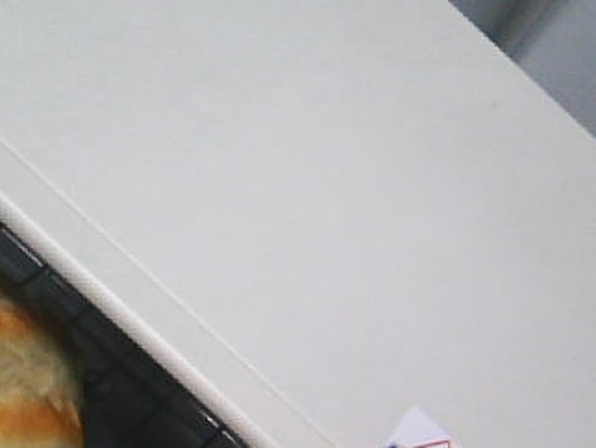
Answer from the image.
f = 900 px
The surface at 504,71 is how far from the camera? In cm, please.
34.6cm.
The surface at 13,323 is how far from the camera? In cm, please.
28.9cm.
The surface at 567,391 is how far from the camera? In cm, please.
26.5cm.
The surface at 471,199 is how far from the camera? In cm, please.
29.6cm.
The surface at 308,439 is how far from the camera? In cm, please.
21.9cm.
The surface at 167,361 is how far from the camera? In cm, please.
21.7cm.
